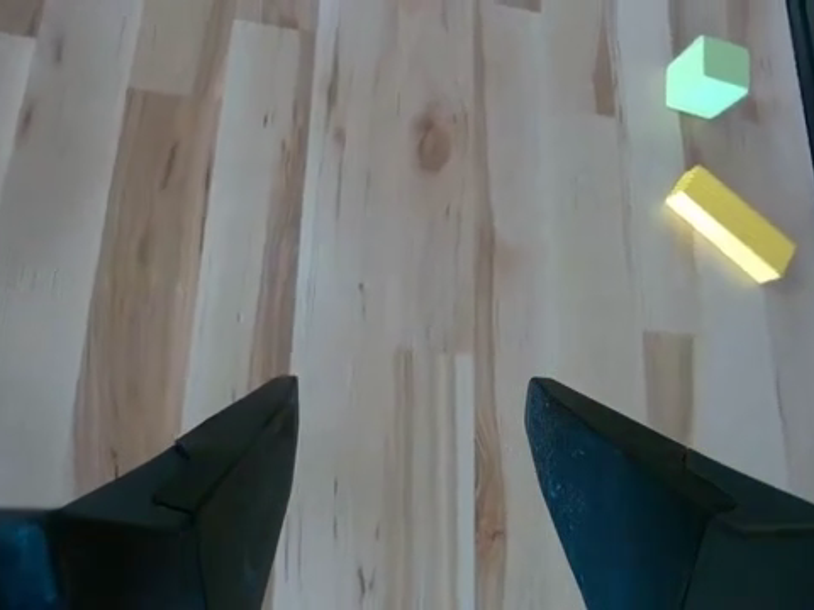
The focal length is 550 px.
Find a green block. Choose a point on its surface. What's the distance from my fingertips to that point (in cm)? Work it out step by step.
Where the fingertips would meet: at (422, 406), depth ≈ 11.0 cm
Green block: at (709, 68), depth ≈ 30.8 cm
Forward = object depth - fingertip depth = 30.8 - 11.0 = 19.8 cm
Right of the fingertips ≈ 18.2 cm
Down from the fingertips ≈ -15.6 cm
Straight-line distance = √(forward² + right² + down²) = √(19.8² + 18.2² + (-15.6)²) = 31.1 cm
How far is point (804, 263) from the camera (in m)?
0.33
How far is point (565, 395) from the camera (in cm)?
9.6
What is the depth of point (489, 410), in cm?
26.6
